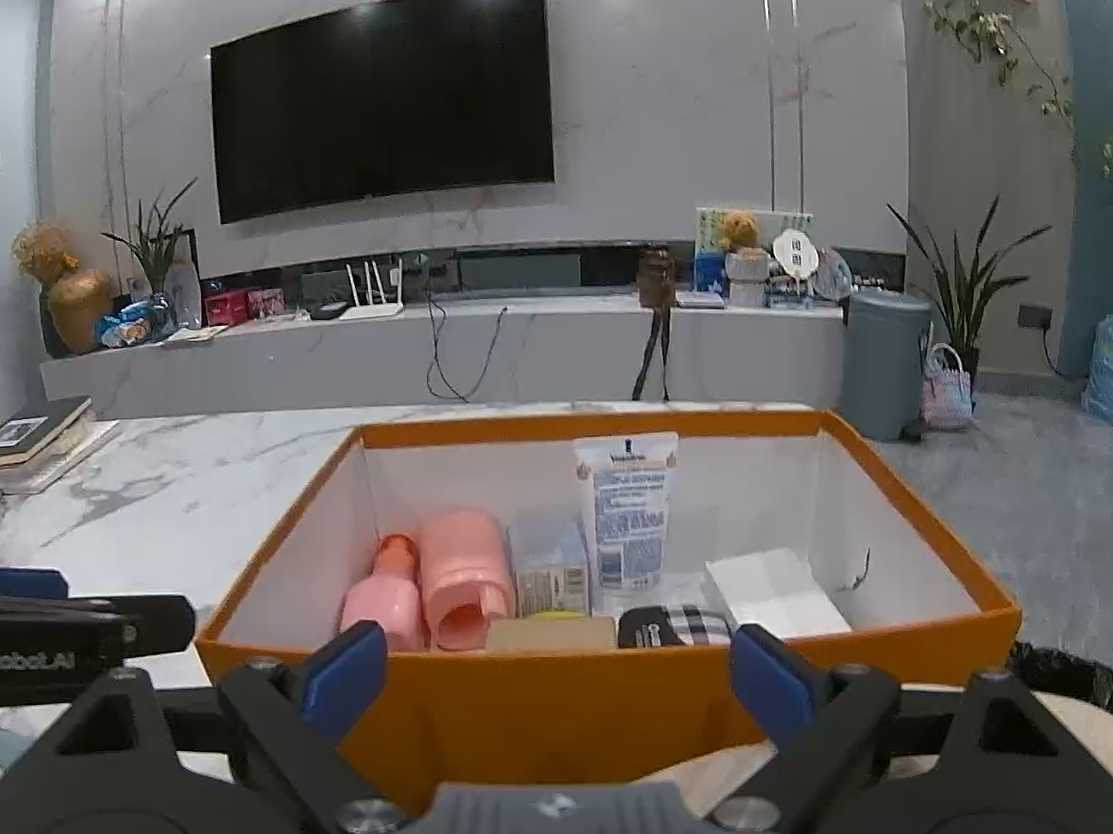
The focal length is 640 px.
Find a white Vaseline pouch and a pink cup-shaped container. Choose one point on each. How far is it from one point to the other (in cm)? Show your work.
White Vaseline pouch: pixel (624, 476), depth ≈ 35.0 cm
Pink cup-shaped container: pixel (468, 588), depth ≈ 33.6 cm
Difference in the image plane ≈ 10.3 cm
Depth difference = 35.0 − 33.6 = 1.4 cm
Distance = √(difference in the image plane² + depth difference²) = √(10.3² + 1.4²) = 10.4 cm
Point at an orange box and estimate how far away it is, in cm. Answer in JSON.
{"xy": [763, 480], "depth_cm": 38.9}
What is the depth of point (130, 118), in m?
1.81
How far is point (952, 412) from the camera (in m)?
1.68
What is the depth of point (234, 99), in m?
1.72
